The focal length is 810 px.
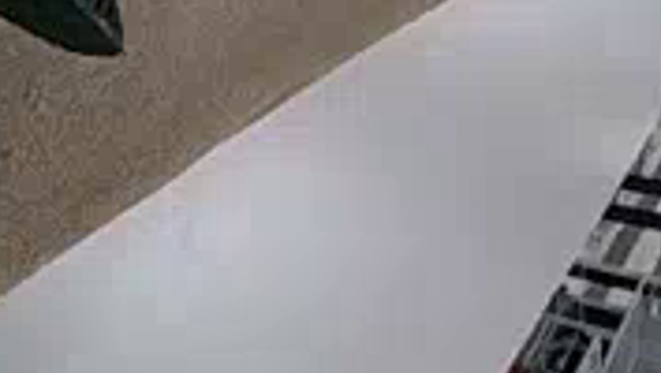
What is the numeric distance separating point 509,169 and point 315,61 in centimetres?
32.0

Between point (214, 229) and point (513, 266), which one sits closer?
point (214, 229)

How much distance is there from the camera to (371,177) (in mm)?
519

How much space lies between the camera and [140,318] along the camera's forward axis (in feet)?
1.244

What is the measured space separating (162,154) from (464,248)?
353 millimetres

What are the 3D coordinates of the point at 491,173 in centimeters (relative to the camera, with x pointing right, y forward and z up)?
(13.5, 66.7, 1.1)

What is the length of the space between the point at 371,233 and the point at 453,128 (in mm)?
119

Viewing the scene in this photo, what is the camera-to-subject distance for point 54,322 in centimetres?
34.2

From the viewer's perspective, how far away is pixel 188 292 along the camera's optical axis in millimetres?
402

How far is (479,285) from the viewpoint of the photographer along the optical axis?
0.687 m

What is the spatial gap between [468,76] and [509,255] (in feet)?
0.664

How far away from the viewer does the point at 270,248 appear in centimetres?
44.8

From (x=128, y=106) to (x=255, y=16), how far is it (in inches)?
3.22

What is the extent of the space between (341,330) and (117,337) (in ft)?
0.592

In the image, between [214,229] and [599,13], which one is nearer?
[214,229]

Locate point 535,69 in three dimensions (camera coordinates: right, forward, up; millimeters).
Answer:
(183, 710, 104)

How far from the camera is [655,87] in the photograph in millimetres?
1056

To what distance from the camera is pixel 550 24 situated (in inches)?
28.28

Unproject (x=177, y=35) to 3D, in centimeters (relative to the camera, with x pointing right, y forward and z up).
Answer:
(-6.0, 35.0, 6.1)

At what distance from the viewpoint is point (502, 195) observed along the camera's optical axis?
69.6cm
